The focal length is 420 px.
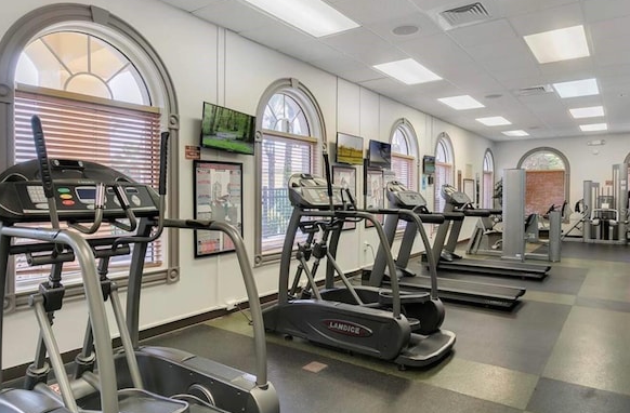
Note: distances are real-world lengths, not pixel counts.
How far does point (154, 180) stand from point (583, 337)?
425 cm

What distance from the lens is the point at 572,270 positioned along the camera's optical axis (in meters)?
7.15

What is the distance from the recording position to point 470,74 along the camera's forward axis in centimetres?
609

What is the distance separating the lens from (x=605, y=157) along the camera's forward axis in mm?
12162

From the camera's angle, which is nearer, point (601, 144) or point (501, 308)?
point (501, 308)

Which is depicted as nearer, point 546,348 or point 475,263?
point 546,348

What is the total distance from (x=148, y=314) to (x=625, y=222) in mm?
11891

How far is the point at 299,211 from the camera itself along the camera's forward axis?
3814 millimetres

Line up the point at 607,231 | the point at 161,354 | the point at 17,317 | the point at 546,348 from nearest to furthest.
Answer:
the point at 161,354 < the point at 17,317 < the point at 546,348 < the point at 607,231

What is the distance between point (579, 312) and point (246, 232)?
3.84 m

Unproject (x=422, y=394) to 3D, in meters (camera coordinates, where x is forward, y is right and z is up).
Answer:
(2.80, 0.72, -1.26)

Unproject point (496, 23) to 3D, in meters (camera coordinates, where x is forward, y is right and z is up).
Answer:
(4.27, 1.84, 1.86)

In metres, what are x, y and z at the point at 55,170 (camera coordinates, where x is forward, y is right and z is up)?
(2.05, -1.26, 0.18)

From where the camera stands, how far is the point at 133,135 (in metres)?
3.79

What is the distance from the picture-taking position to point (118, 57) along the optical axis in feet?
12.4

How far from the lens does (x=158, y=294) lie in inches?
154

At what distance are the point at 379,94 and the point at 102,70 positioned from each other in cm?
469

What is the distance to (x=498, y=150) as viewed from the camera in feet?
45.4

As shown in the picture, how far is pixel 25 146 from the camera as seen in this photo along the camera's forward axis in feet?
10.1

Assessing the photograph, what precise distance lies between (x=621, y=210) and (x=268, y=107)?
33.6 feet

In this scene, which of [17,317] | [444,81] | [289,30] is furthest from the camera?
[444,81]

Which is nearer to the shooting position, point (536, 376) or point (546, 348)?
point (536, 376)

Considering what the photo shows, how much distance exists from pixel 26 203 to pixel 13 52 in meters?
1.68
